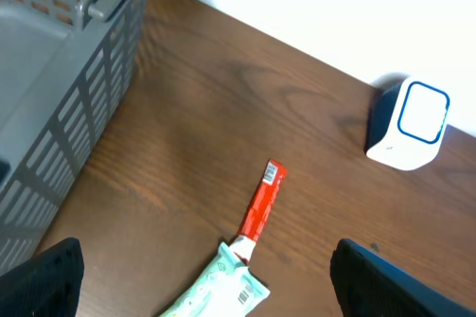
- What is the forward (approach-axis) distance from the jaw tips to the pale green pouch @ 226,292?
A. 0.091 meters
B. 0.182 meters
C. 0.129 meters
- B.
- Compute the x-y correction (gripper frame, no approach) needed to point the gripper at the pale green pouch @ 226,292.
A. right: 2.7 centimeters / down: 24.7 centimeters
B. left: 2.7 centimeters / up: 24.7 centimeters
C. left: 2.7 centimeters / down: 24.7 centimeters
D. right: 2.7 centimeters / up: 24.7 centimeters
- A.
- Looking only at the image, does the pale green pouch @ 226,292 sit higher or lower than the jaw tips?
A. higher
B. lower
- B.
